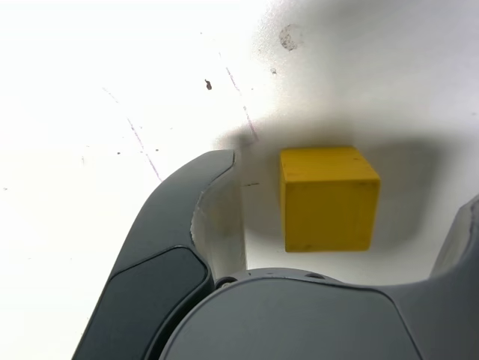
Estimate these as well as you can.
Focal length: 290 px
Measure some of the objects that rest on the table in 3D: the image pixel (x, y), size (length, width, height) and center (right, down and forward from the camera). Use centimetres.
- yellow cube: [329, 196]; [3.8, 3.4, 4.5]; [3.8, 0.6, 13.8] cm

